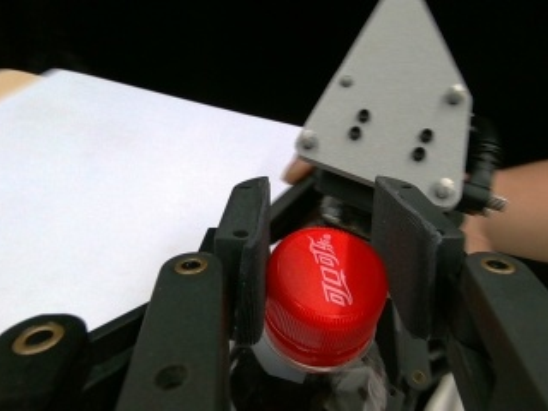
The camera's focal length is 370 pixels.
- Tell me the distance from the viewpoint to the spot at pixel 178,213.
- Around 39.0 centimetres.
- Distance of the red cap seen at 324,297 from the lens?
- Approximately 8.7 centimetres.
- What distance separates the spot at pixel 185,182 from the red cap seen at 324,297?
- Around 35.6 centimetres.
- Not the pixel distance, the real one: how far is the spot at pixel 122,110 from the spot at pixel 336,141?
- Approximately 45.3 centimetres.
